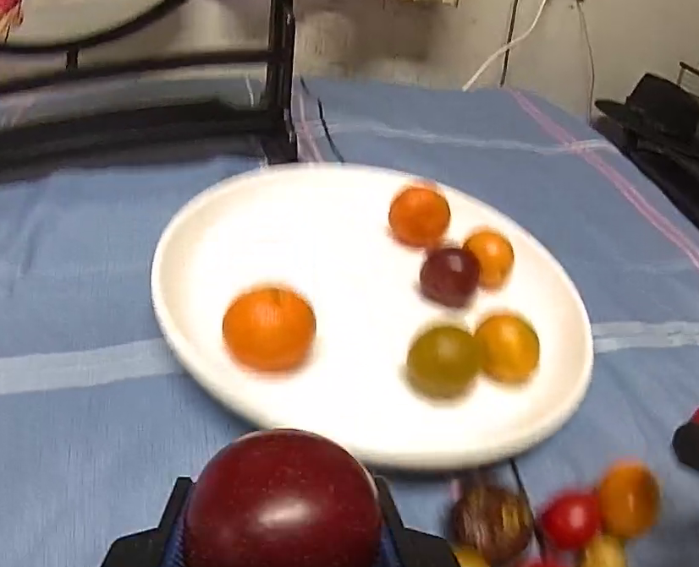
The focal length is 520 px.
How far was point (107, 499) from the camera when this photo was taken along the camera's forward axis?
7.56 inches

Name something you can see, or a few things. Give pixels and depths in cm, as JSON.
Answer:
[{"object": "white plate", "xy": [287, 224], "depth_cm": 35.6}, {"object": "dark red plum", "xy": [283, 541], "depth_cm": 7.9}, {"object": "greenish tomato", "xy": [443, 361], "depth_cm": 24.2}]

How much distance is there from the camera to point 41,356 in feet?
0.814

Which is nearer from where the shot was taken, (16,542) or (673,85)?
(16,542)

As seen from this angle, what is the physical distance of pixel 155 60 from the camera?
1.210 ft

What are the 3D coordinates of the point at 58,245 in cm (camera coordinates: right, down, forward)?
(-20.2, -3.3, 32.6)

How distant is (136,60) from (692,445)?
1.405 feet

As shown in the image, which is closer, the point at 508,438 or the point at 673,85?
the point at 508,438

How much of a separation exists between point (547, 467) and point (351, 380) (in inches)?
4.40

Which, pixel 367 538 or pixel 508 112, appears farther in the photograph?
pixel 508 112

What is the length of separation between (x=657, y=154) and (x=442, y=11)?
2.051ft

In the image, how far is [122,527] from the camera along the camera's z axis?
18.3cm

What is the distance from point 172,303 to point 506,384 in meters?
0.183

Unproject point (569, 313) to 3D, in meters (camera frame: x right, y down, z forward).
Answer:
(0.137, 0.014, 0.304)

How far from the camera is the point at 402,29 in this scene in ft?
3.528

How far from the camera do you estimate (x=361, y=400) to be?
0.250 m

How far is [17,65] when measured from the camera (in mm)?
863

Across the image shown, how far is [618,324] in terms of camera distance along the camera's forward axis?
343 millimetres
